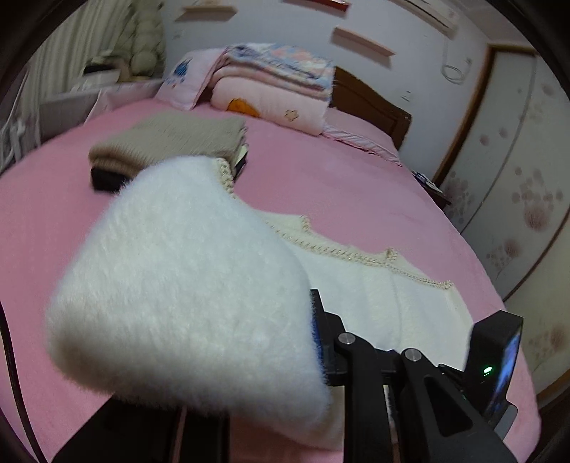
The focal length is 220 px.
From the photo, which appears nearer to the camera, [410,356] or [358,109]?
[410,356]

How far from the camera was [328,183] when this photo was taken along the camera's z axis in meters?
0.578

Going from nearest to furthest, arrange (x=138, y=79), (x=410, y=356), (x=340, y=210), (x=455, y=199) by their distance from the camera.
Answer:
(x=410, y=356)
(x=340, y=210)
(x=138, y=79)
(x=455, y=199)

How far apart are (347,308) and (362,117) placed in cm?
152.5

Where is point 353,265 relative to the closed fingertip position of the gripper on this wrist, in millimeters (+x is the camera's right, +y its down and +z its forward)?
(94, -2, 158)

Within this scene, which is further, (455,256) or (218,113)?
(218,113)

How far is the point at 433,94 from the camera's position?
3.860ft

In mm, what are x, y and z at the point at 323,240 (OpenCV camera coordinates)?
(60, -1, 334)

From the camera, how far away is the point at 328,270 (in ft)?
0.884

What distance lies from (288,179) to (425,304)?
401 millimetres

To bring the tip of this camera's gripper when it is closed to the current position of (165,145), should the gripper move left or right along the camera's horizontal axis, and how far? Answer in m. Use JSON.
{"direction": "left", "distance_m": 0.194}

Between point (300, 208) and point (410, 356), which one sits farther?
point (300, 208)

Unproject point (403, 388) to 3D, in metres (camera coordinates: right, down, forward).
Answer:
(0.042, 0.052, 0.055)

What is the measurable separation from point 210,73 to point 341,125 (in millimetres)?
812

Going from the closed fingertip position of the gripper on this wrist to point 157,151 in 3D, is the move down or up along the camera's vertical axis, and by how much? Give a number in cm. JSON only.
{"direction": "up", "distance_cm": 17.2}

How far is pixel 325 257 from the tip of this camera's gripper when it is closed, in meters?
0.170

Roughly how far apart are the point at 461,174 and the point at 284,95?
1558 mm

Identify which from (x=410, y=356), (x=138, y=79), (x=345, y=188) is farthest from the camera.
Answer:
(x=138, y=79)

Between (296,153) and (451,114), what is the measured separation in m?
1.717

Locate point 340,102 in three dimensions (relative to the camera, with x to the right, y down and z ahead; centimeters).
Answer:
(39.0, -96.8, 127.7)

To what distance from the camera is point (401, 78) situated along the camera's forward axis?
1161 mm

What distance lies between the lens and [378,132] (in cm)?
126.3

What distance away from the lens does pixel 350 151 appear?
103.4 cm

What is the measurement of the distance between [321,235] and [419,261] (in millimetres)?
249

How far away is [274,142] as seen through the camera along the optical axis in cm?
71.7

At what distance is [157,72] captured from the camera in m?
1.068

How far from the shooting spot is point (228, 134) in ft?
1.280
